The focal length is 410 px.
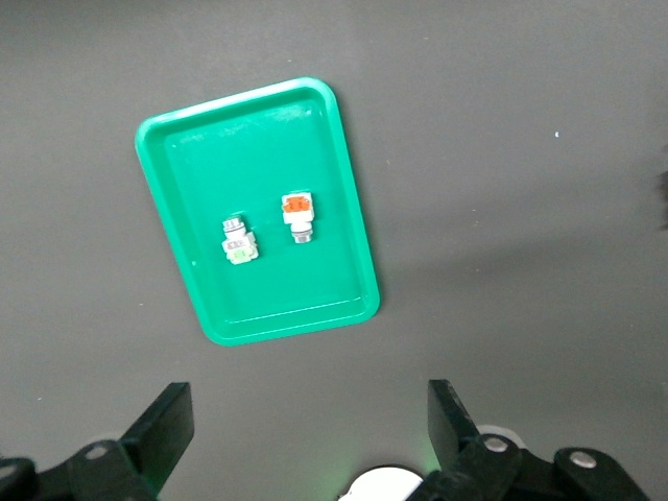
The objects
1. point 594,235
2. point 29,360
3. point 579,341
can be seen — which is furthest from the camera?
point 29,360

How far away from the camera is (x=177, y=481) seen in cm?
72.5

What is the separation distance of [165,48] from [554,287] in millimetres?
609

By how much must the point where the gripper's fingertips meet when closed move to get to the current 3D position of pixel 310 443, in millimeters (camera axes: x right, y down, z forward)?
(-35, 256, 516)

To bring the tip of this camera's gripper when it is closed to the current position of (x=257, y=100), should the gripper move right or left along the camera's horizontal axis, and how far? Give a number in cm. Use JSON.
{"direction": "left", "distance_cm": 8.8}

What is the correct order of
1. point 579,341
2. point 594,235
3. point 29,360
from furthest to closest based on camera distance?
point 29,360, point 579,341, point 594,235

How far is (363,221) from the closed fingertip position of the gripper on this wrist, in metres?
0.39

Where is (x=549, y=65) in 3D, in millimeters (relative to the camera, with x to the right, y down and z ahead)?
(256, -228, 482)

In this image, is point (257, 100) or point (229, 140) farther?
point (229, 140)

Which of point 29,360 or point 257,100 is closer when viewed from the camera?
point 257,100

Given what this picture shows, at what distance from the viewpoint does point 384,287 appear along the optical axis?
58.5cm

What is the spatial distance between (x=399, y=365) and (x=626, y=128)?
0.44m

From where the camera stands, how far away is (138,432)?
11.6 cm

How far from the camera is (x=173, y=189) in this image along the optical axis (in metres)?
0.55

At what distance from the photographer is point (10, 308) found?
0.63 m

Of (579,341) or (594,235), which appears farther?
(579,341)

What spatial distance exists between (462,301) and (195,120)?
1.441ft

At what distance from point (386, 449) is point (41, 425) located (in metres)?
0.60

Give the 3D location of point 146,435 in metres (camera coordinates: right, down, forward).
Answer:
(-0.055, 0.052, 0.116)

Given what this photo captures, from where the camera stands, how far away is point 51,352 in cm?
65.3

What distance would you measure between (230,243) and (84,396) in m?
0.40

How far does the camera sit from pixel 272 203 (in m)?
0.56

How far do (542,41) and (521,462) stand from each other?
0.52 metres

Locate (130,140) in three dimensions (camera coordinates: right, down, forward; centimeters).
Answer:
(-27.7, -15.4, 53.9)

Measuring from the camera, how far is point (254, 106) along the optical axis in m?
0.51

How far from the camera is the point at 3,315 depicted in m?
0.64

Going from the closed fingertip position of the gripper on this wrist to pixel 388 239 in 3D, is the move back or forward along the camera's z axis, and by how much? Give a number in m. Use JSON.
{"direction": "forward", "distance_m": 0.398}
